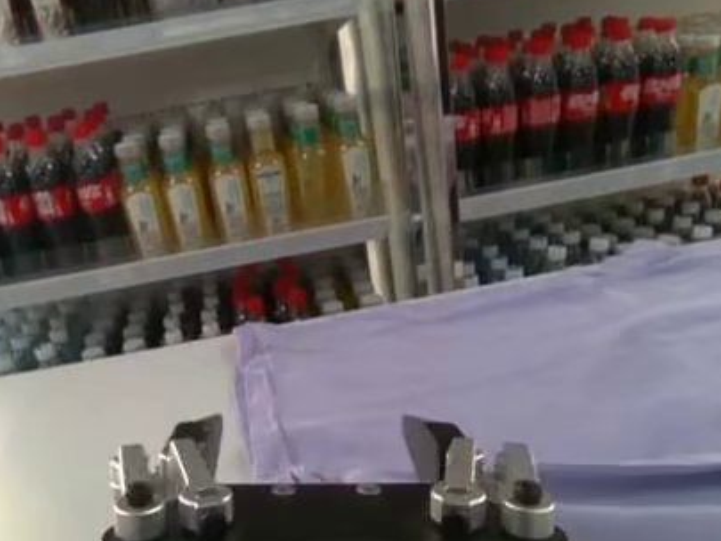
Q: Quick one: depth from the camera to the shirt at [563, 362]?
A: I'd say 15.2 inches.
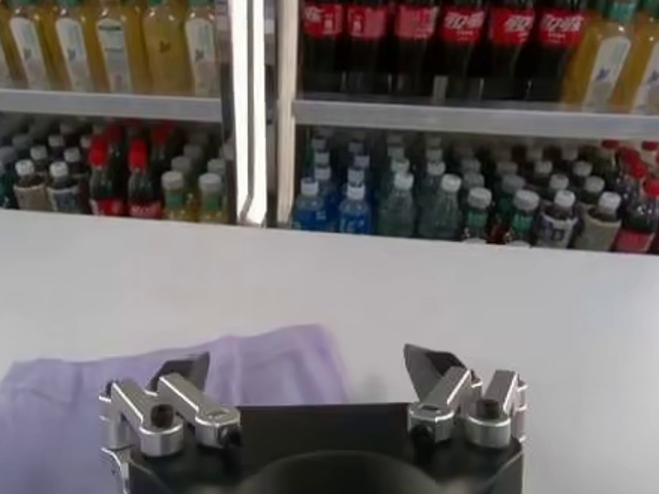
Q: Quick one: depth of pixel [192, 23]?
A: I'd say 29.9 inches.
